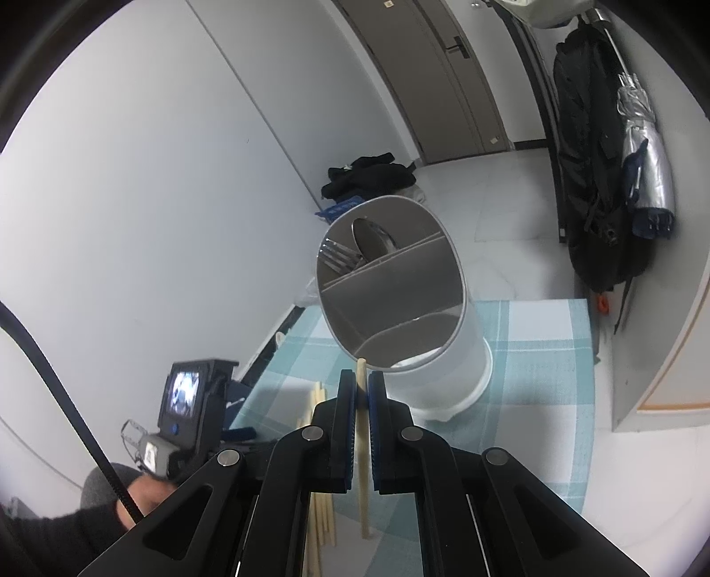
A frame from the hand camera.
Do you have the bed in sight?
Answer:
nope
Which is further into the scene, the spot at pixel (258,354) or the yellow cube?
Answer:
not found
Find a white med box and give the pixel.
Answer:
not in the image
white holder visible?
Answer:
yep
